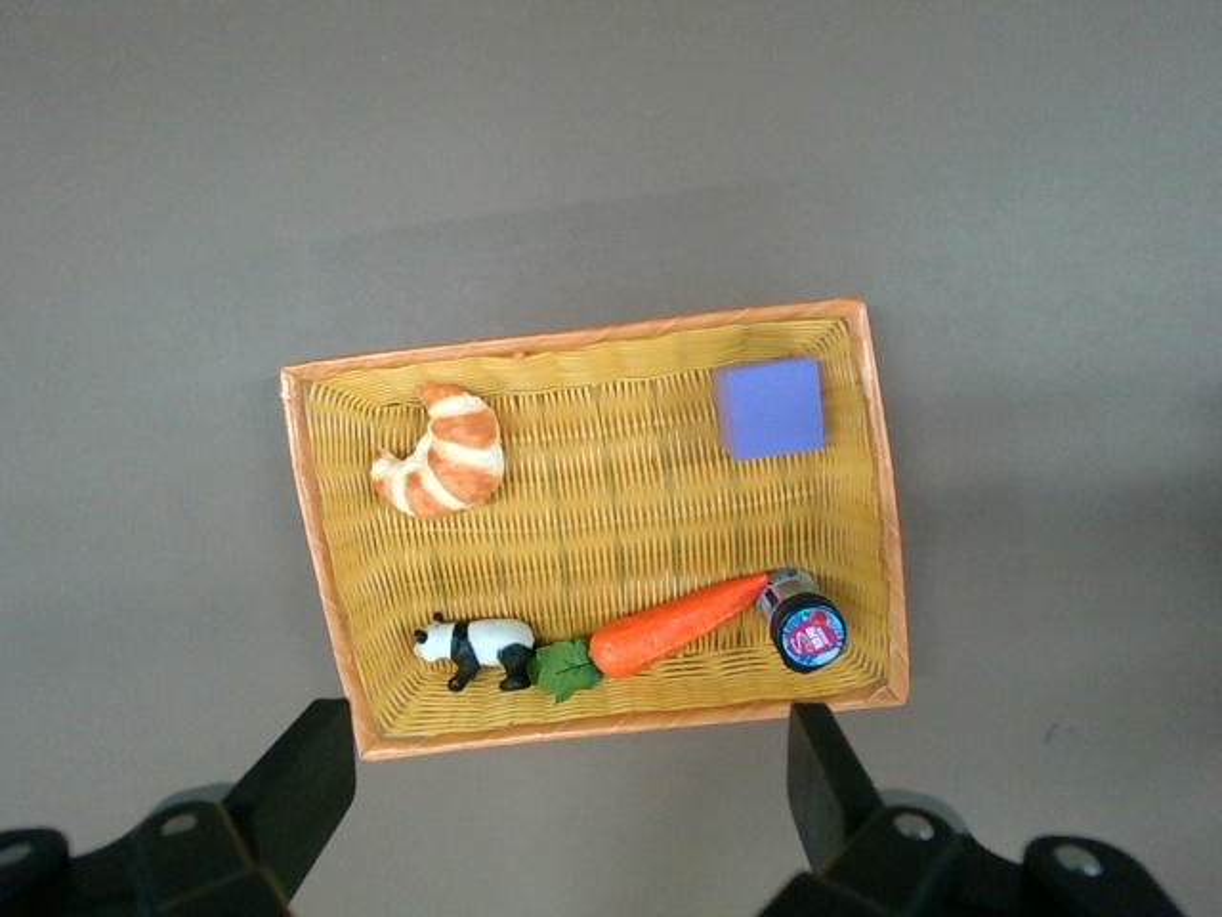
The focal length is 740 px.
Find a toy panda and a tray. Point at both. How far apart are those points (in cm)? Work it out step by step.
Toy panda: pixel (503, 640), depth ≈ 54.4 cm
Tray: pixel (621, 511), depth ≈ 56.2 cm
Difference in the image plane ≈ 12.8 cm
Depth difference = 56.2 - 54.4 = 1.8 cm
Straight-line distance = sqrt(difference in the image plane^2 + depth difference^2) = sqrt(12.8^2 + 1.8^2) = 12.9 cm
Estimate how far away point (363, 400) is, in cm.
53.8
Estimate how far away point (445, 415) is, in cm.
51.4
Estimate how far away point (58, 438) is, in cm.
56.4
